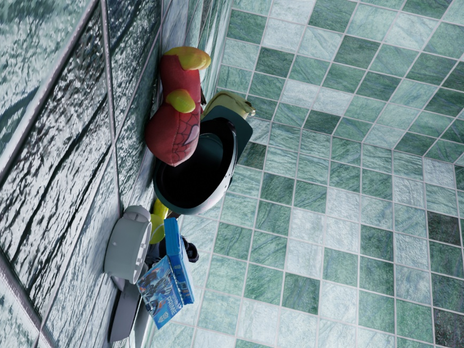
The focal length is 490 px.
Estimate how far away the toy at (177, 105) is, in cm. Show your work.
Endpoints: (190, 46), (166, 164)
Real size ≈ 21.6 cm
Size in pixels = √((190 − 166)² + (164 − 46)²) = 120 px
Distance = focal length × real size / size in pixels = 490 × 21.6 / 120 = 88.2 cm
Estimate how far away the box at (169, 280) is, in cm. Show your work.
Endpoints: (174, 218), (159, 328)
Real size ≈ 24.5 cm
Size in pixels = √((174 − 159)² + (328 − 218)²) = 111 px
Distance = focal length × real size / size in pixels = 490 × 24.5 / 111 = 108.2 cm
